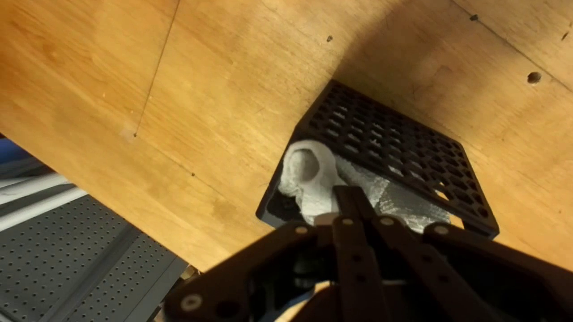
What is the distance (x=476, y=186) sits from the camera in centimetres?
23.0

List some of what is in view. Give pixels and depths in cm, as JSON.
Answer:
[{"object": "gray perforated panel", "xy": [80, 263], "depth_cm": 95.5}]

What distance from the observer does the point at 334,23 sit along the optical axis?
28.9 cm

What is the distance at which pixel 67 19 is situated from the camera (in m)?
0.365

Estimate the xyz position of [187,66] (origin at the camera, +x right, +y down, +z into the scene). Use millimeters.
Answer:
(-106, -103, 349)

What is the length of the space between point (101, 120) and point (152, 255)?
31.64 inches

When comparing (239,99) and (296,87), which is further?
(239,99)

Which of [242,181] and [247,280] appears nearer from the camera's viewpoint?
[247,280]

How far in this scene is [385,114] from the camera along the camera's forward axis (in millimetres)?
291

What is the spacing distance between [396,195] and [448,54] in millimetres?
152

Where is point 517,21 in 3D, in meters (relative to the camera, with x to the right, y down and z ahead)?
(0.176, -0.108, 0.252)

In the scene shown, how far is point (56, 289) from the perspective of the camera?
882mm

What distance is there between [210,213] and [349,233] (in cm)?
34.6

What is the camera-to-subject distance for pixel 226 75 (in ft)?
1.119

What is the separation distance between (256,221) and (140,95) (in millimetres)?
206

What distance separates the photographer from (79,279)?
873mm

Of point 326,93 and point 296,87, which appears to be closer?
point 326,93

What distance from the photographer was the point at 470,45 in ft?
0.879
